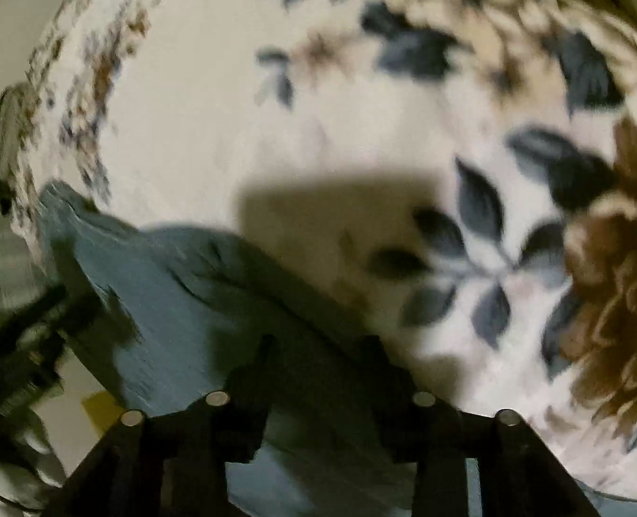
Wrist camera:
1. Estimate how far the point at 145,86 lies from the point at 454,369 in the physical scene. I need it in metres.
0.311
2. Estimate how far the point at 358,135 lies from the point at 486,230 in the physical scene. I need it in metres.
0.075
3. Estimate how far the point at 521,354 lies from the point at 394,25 in the physical scene. I need it in metres.
0.182
4. Say the depth of the point at 341,165. I need it in metres.
0.137
5. Depth to the point at 521,354, please. I need it in metres.
0.117
6. depth from camera for the point at 145,86
I need it in metres.
0.186
7. distance camera the point at 486,230
I need it in metres.
0.117
8. What's the camera depth reading for the point at 358,135? I need it in metres.
0.130
